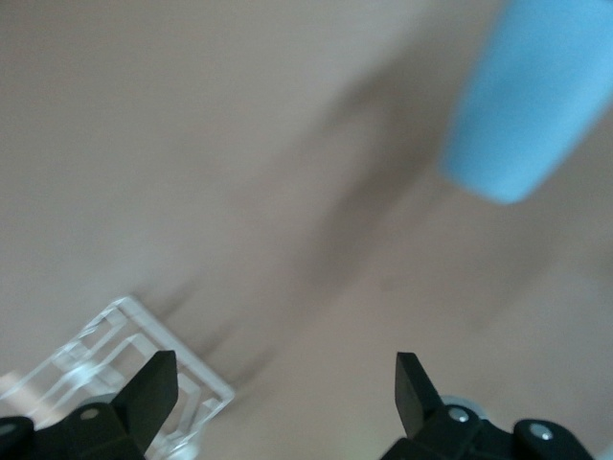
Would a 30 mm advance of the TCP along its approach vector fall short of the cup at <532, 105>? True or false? True.
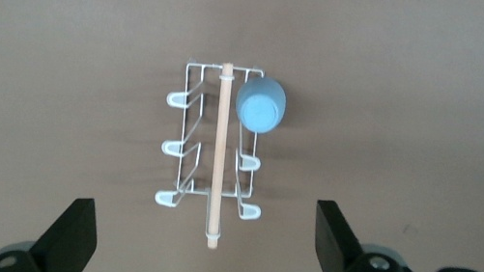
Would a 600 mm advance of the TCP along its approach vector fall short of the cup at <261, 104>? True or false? False.
